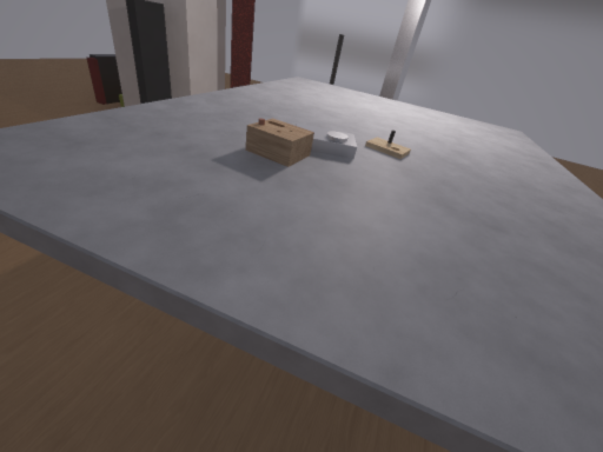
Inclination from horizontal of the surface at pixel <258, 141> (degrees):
90
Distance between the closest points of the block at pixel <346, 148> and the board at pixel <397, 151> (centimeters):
3.0
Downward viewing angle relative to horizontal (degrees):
34
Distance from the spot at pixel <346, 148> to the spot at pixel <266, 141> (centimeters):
13.7
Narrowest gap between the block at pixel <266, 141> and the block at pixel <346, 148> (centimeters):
0.6
